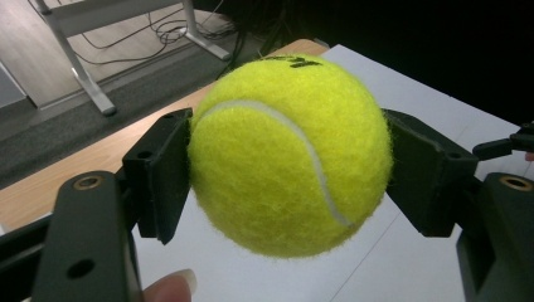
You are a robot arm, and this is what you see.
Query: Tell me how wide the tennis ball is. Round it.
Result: 3 in
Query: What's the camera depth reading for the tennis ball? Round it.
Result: 3 in
